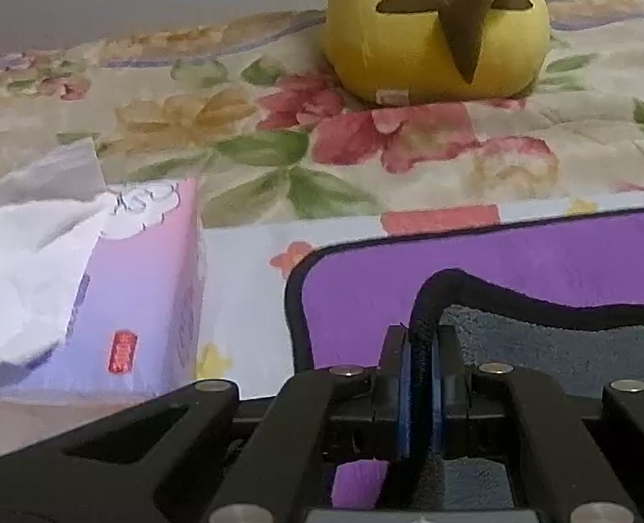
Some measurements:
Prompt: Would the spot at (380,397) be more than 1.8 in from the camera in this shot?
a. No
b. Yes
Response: b. Yes

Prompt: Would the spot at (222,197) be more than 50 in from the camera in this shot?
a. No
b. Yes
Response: a. No

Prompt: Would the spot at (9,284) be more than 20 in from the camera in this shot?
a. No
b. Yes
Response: a. No

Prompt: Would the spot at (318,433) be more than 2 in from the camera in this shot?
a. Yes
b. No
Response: a. Yes

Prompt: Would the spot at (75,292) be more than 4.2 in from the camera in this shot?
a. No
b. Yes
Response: b. Yes

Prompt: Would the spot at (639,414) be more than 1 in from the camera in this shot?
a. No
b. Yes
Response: b. Yes

